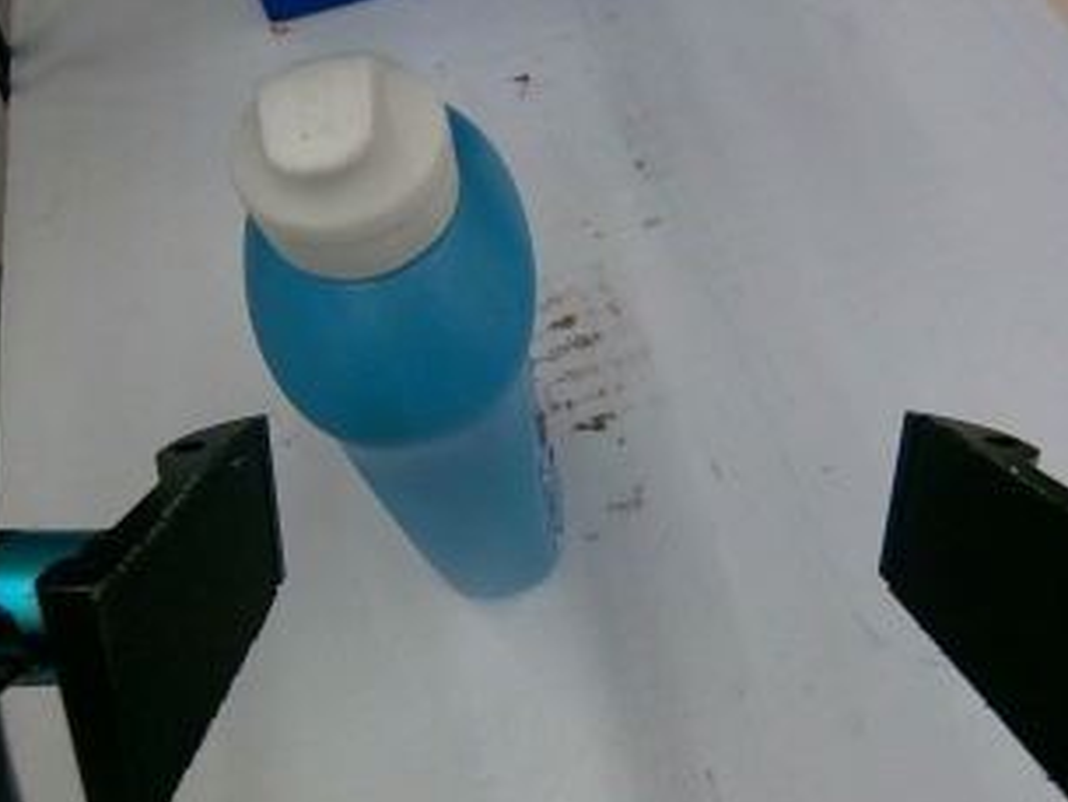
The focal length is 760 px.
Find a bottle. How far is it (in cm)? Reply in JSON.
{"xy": [390, 271], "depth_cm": 11.3}
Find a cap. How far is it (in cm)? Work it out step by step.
Location: (344, 145)
Edges: (322, 60), (365, 276)
Apparent size = sqrt((365 - 322)^2 + (276 - 60)^2) = 220 px
Physical size ≈ 2.9 cm
Distance = focal length * physical size / apparent size = 760 * 2.9 / 220 = 10.0 cm
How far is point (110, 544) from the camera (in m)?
0.069
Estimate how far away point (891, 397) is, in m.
0.284
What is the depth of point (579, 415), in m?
0.293
